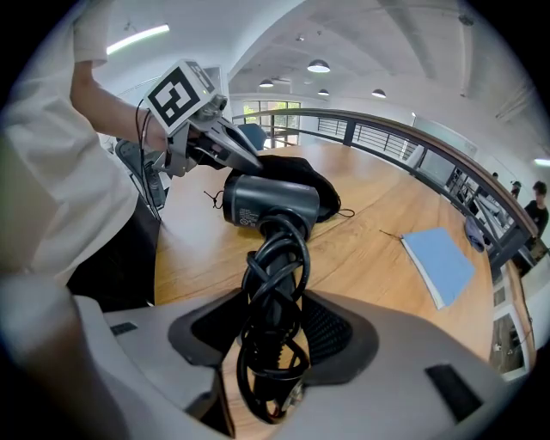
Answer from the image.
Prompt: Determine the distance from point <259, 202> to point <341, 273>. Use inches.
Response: 5.6

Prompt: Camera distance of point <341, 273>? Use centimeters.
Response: 15.8

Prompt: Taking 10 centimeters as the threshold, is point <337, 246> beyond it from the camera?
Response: Yes

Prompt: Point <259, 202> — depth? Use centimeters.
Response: 14.0

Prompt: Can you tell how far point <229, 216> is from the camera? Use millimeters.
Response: 150

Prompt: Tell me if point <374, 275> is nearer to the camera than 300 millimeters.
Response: Yes

